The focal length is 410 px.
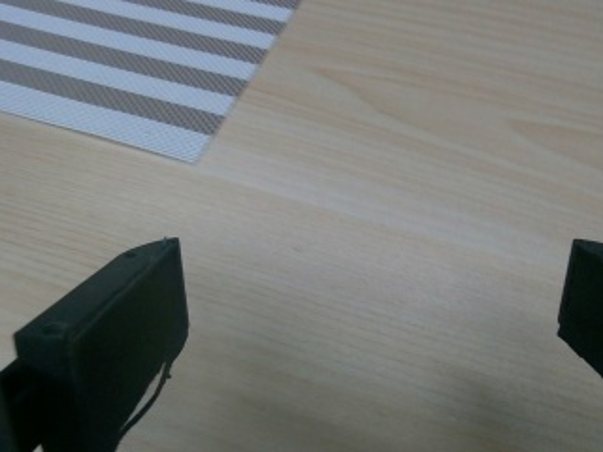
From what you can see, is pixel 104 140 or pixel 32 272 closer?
pixel 32 272

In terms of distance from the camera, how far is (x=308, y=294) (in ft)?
0.410

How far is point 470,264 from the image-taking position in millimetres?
129

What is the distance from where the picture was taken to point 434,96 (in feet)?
0.559

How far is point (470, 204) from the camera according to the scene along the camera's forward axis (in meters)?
0.141

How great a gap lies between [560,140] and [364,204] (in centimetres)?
8.8

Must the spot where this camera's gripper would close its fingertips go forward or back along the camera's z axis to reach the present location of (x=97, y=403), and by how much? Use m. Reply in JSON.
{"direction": "back", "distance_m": 0.049}

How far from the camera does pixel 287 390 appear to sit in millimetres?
111

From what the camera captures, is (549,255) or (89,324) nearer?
(89,324)

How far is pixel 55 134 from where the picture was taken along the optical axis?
162mm

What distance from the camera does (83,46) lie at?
19.0cm

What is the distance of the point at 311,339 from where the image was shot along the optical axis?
11.8 centimetres

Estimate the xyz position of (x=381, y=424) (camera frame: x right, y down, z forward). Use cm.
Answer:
(2.1, 5.2, 10.5)

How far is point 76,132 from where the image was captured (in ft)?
0.533

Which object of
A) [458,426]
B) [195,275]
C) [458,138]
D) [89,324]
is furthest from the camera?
[458,138]

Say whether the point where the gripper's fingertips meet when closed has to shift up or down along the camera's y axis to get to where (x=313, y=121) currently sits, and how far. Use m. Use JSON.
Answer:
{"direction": "up", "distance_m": 0.048}

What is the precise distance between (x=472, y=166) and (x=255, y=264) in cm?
8.8

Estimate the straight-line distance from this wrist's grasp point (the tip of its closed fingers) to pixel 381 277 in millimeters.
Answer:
20

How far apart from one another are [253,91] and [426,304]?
0.111m

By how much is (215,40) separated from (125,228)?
102 millimetres

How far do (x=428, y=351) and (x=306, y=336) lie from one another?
35 millimetres

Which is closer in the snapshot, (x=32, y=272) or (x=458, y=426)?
(x=458, y=426)

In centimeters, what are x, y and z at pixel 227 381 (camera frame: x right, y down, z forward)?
(-2.0, 4.2, 11.3)

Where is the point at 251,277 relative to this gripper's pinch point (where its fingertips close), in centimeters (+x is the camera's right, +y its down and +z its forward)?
(-3.4, 1.0, 1.8)

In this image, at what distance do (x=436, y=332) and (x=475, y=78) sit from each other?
121 millimetres

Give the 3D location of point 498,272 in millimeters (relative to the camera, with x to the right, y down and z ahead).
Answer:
(64, 15, 127)

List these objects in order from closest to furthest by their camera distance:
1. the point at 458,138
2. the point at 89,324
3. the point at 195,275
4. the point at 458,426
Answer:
the point at 89,324
the point at 458,426
the point at 195,275
the point at 458,138
